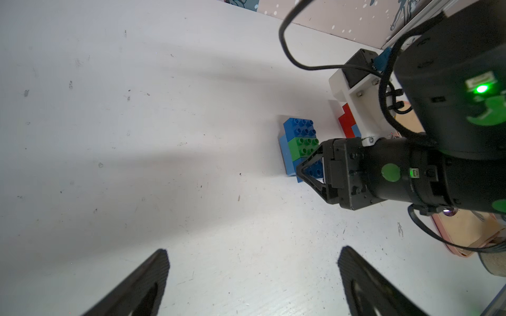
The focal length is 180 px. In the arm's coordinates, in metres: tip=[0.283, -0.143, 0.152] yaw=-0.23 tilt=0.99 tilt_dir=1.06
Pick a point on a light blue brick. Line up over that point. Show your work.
Light blue brick: at (286, 156)
Going straight down, the gripper lands at: (207, 251)
Gap right in the image ≈ 0.111 m
Gap up in the image ≈ 0.130 m
Image right, in the arm's axes = (cos(yaw), sin(yaw)) = (cos(-0.23), sin(-0.23)) = (0.974, -0.228)
Image up, in the arm's axes = (-sin(yaw), cos(yaw)) = (0.228, 0.974)
Move = gap right × image right + gap up × image up = 0.111 × (0.974, -0.228) + 0.130 × (0.228, 0.974) = (0.138, 0.101) m
New position = tip + move = (0.283, -0.143) + (0.138, 0.101) = (0.421, -0.042) m
Length of the move = √(0.138² + 0.101²) = 0.171 m
Already lined up (within 0.02 m)? 0.171 ≥ 0.02, so no
